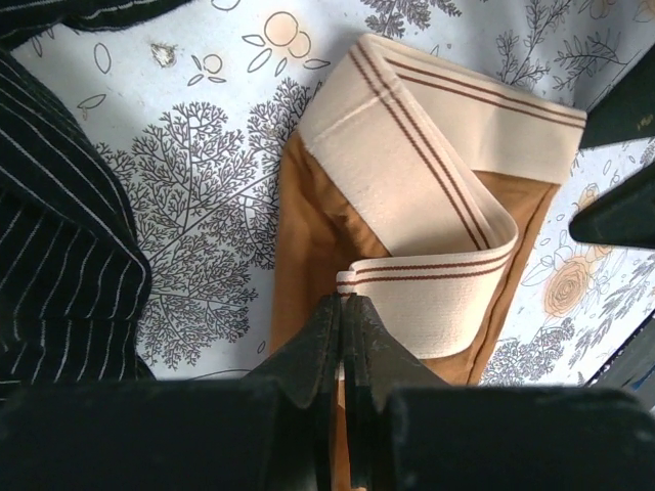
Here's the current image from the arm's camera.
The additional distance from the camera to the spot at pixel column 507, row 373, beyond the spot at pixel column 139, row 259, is 15.7 centimeters.
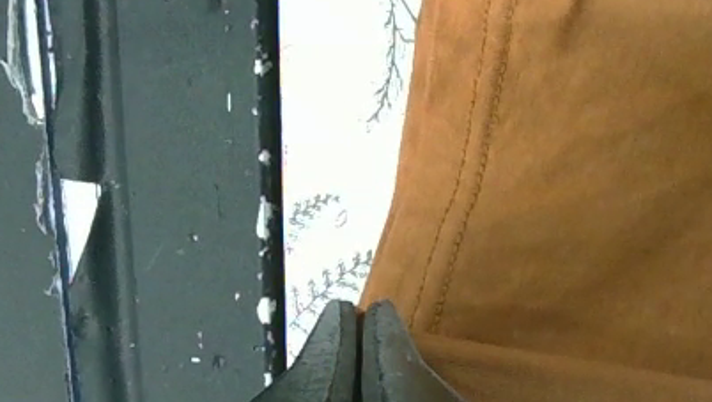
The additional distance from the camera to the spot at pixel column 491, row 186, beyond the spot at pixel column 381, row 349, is 6.3 centimeters.
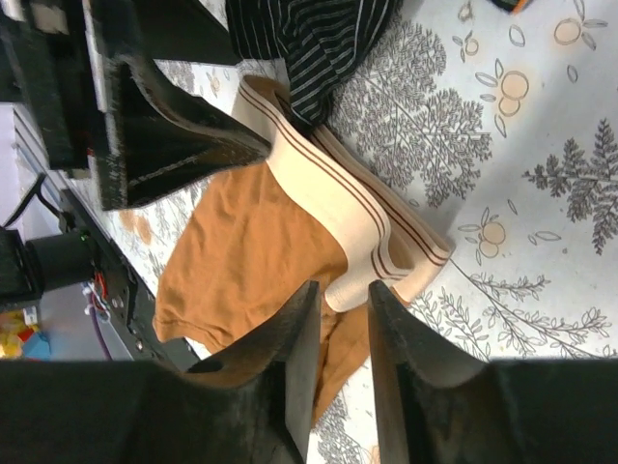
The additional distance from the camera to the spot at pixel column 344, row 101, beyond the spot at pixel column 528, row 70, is 6.6 centimeters.
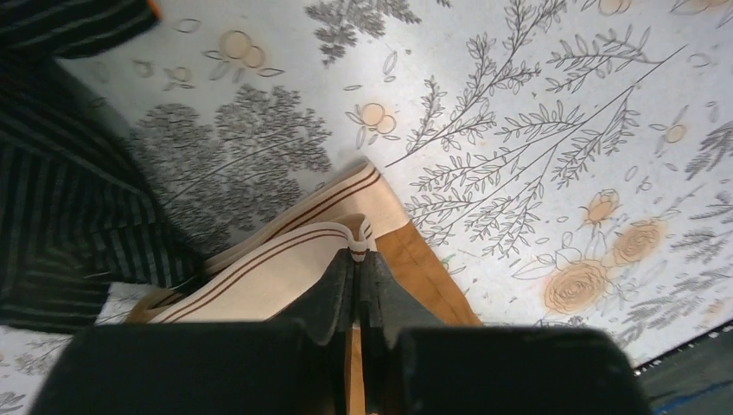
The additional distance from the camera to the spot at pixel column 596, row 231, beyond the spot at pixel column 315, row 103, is 5.0 centimeters.
